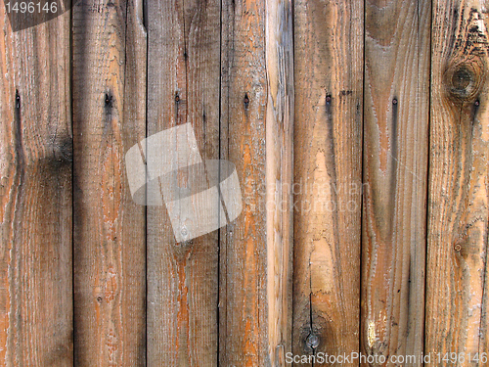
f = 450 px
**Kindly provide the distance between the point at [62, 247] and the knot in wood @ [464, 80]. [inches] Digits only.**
23.7

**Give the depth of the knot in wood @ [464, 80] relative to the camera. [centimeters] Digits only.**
61.9

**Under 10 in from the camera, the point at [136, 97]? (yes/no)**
No

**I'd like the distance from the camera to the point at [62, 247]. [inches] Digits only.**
24.2

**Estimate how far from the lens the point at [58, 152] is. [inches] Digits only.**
24.0

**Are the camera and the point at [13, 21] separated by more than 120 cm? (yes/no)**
No

